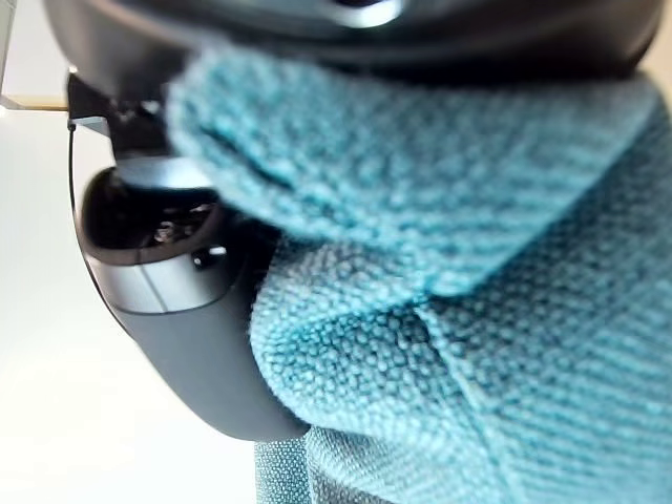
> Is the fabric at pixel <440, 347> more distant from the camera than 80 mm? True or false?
False.
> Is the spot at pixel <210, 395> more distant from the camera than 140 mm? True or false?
False.
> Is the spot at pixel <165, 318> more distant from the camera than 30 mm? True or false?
True.
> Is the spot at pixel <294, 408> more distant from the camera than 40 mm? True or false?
True.
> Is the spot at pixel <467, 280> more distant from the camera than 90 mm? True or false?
False.
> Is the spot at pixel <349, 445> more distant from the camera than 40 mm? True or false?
True.
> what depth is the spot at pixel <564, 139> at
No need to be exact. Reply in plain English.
50 mm.
